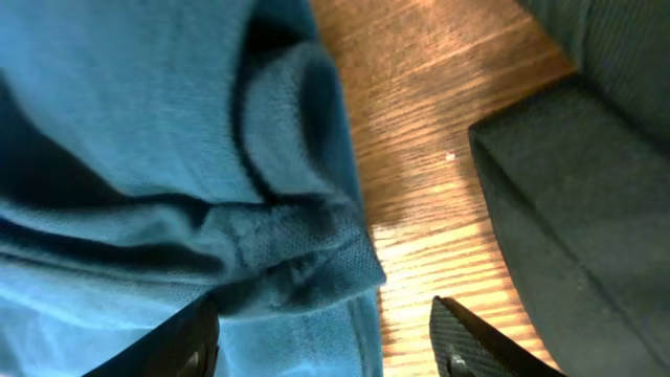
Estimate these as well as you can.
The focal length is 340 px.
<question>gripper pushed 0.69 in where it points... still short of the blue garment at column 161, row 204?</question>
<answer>yes</answer>
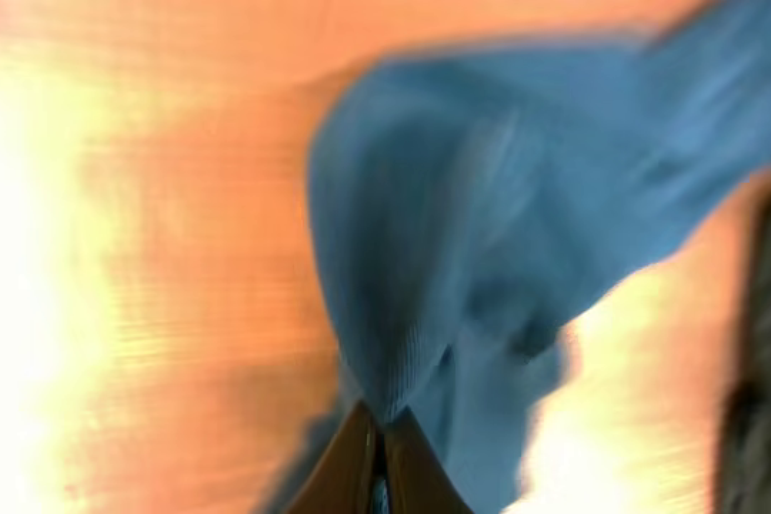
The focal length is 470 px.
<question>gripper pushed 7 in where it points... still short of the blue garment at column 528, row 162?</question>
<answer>yes</answer>
